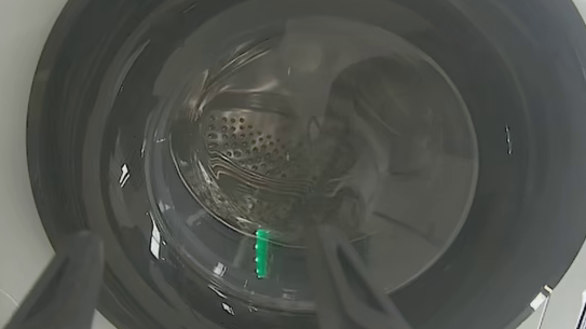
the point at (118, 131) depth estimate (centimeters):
45.4
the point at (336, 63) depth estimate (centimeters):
47.4
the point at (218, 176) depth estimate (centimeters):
54.1
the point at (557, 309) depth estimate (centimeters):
56.3
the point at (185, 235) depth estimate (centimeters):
54.9
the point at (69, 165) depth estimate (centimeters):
45.2
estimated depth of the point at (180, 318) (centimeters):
53.0
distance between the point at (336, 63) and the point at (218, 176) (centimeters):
16.5
